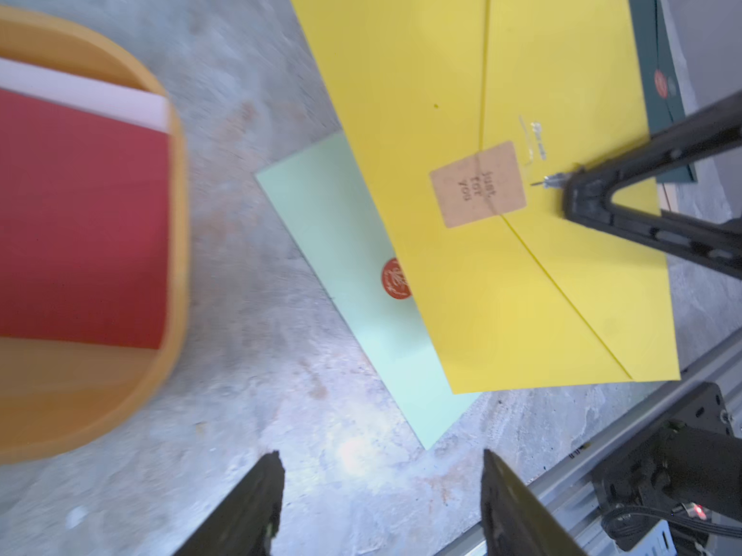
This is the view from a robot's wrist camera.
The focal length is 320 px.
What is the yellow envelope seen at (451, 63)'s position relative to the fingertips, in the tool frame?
0.026 meters right, 0.102 meters up and 0.085 meters forward.
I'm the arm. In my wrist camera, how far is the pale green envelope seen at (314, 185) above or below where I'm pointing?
0.042 meters up.
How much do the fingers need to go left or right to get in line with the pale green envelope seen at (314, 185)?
0.049 meters left.
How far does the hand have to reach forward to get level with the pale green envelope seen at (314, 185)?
0.165 meters.
